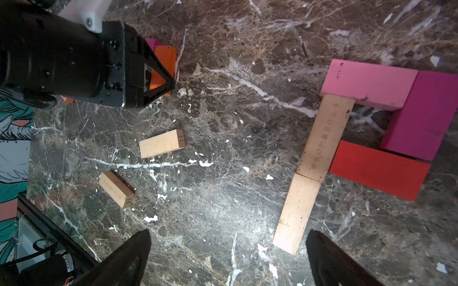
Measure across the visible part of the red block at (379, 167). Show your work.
Actual span ≈ 2.9 cm
Edge pixels: (372, 187), (385, 152)
Apparent span = √((385 − 372)² + (187 − 152)²) = 37 px
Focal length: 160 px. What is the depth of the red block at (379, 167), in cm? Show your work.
Depth = focal length × actual span ÷ apparent span = 160 × 2.9 ÷ 37 = 12.5 cm
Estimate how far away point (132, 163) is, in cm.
27.8
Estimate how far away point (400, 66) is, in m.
0.138
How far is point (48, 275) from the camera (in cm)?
31.3
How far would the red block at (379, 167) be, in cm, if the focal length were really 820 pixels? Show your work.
Depth = focal length × actual span ÷ apparent span = 820 × 2.9 ÷ 37 = 64.3 cm
